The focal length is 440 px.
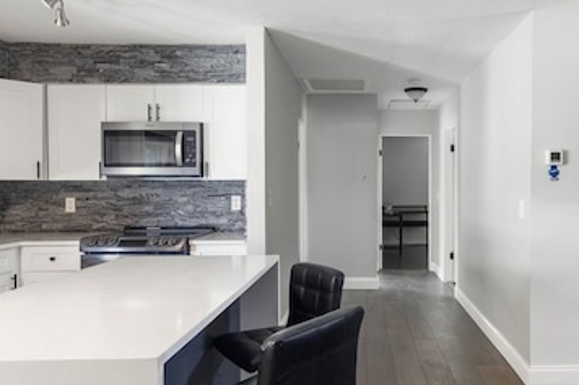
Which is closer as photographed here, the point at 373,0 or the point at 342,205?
the point at 373,0

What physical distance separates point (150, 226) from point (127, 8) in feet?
5.58

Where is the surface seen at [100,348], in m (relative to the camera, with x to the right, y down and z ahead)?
(-0.42, 0.36, 1.13)

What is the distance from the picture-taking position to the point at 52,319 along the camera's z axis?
55.6 inches

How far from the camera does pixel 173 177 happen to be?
3.63 m

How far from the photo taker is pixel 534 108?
2.56 metres

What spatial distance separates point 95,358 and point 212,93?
2824mm

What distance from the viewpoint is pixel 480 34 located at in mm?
3031

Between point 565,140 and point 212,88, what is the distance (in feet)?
8.54

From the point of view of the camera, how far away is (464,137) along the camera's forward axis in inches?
173

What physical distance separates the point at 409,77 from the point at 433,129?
206 cm

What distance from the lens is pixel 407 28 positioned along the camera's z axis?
301 centimetres

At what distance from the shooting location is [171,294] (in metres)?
1.67

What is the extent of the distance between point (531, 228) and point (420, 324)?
1.67m

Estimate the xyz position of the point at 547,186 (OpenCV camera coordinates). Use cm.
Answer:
(163, -4, 255)

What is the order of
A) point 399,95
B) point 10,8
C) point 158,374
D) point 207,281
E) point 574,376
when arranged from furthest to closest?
point 399,95, point 10,8, point 574,376, point 207,281, point 158,374

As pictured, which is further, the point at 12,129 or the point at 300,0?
the point at 12,129

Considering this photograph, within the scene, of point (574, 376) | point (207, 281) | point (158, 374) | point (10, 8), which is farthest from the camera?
point (10, 8)

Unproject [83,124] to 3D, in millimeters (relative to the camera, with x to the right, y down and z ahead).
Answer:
(-1536, -530, 3796)

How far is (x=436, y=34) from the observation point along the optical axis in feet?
10.2

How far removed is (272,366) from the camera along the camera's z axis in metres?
1.14

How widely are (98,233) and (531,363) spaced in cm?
337
